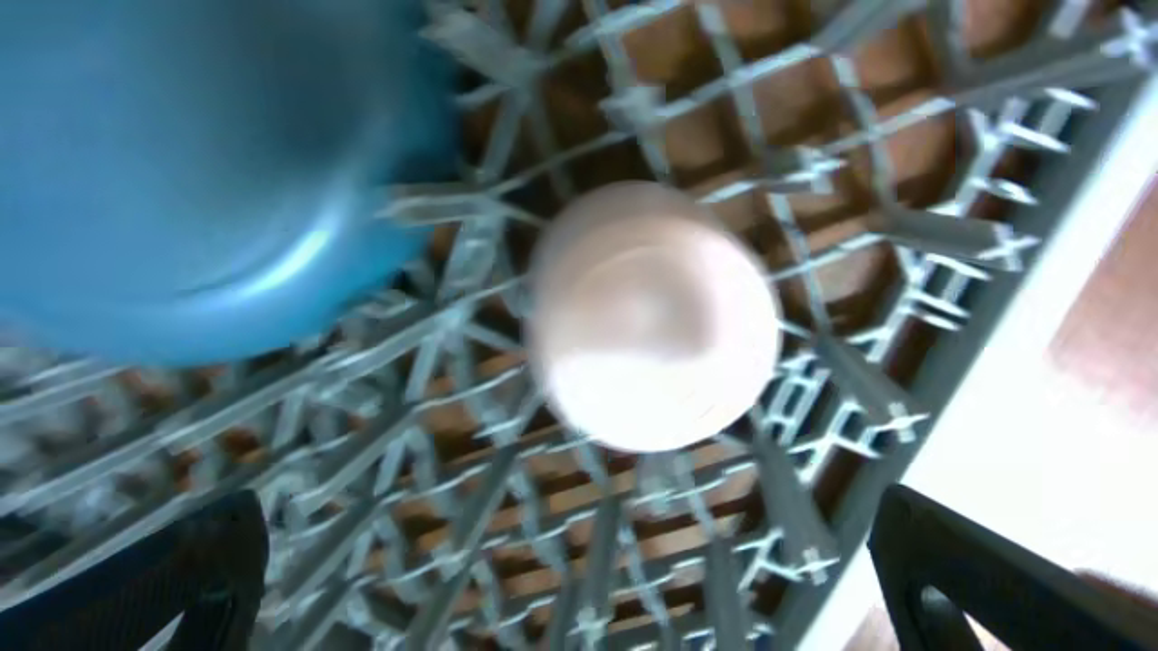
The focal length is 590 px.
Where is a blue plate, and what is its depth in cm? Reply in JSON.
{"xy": [199, 163], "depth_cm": 16.9}
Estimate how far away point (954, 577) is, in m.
0.07
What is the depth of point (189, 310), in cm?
18.8
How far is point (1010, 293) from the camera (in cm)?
21.5
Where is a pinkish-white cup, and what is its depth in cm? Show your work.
Location: (654, 317)
Endpoints: (554, 411), (731, 234)
Span in the image = sqrt((731 - 554)^2 + (411 - 234)^2) = 250 px
True span: about 6.0 cm
Distance from the camera = focal length * true span / span in the image = 590 * 6.0 / 250 = 14.2 cm
